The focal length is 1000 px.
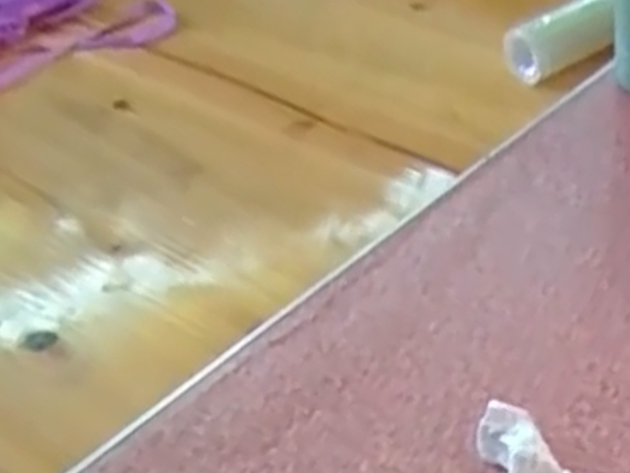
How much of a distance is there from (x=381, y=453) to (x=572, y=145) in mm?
293

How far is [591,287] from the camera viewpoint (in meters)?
0.59

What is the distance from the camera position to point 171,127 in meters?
0.79

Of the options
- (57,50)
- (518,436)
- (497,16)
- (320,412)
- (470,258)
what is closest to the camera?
(518,436)

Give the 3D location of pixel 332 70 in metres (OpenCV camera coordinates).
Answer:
(0.016, -0.138, 0.856)

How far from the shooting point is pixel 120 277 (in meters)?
0.70

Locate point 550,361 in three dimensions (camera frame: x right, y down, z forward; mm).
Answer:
(132, 70, 548)

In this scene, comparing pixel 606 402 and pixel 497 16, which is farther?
pixel 497 16

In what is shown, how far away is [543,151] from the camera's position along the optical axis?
0.70 metres

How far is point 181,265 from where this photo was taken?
0.73 m

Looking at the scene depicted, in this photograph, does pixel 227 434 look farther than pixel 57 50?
No

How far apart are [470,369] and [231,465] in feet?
0.46

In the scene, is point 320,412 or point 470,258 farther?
point 470,258

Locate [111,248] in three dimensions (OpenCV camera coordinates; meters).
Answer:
(-0.134, 0.009, 0.709)

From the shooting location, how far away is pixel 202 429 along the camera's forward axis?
56.5 centimetres

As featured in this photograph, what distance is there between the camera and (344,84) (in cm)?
84.3

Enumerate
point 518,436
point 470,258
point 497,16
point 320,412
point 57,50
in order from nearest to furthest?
point 518,436, point 320,412, point 470,258, point 497,16, point 57,50

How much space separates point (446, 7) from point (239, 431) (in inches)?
19.64

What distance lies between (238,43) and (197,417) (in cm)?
42.1

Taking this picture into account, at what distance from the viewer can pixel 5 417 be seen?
0.68 m

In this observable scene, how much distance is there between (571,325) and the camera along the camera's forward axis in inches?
22.25

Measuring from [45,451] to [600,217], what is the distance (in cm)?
39.5

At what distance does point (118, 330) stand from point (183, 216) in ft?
0.32
